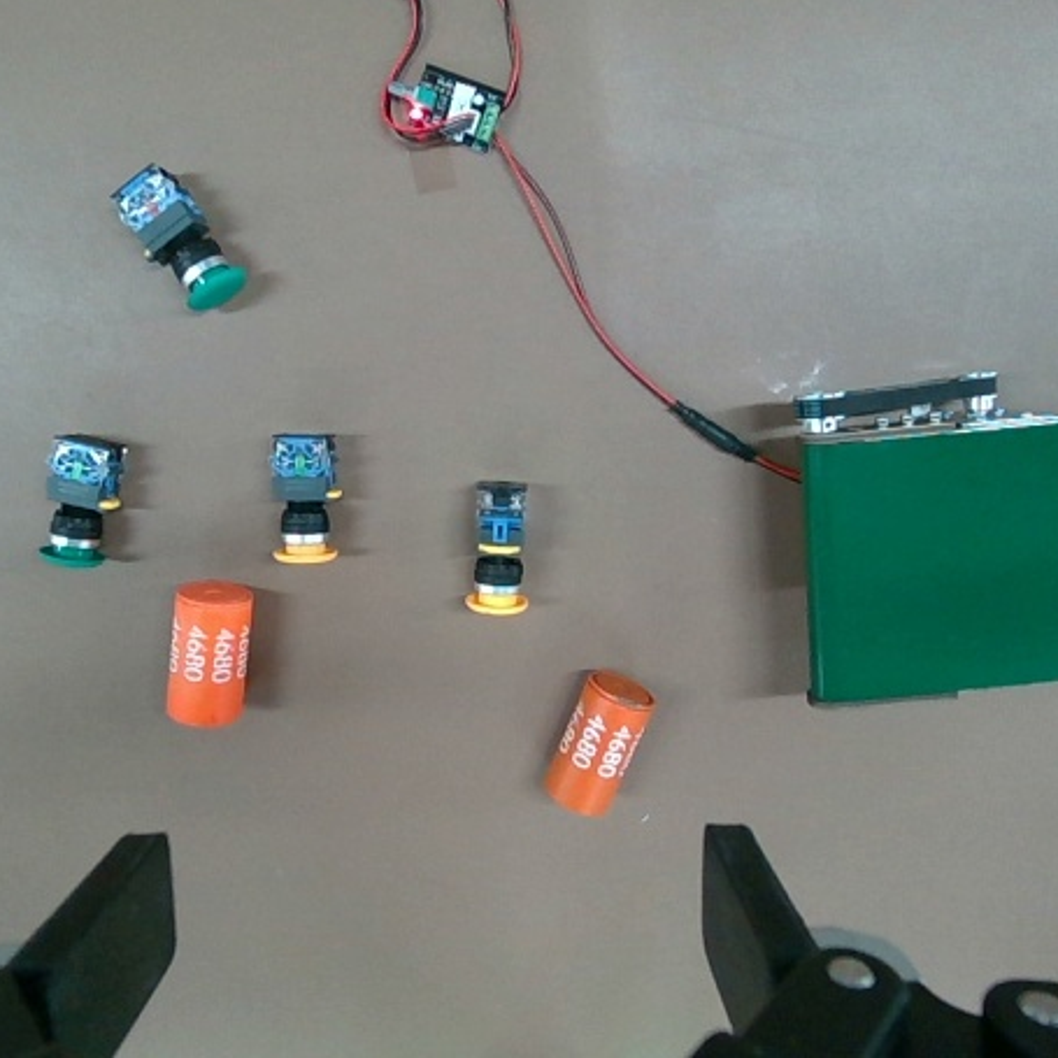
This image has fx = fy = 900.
Please estimate the real-world length of the orange cylinder at (615, 708), taking its longest visible dimension.
a. 7 inches b. 2 inches c. 4 inches d. 5 inches
c

What is the depth value of the orange cylinder at (615, 708)?
a. 8 inches b. 21 inches c. 36 inches d. 13 inches
b

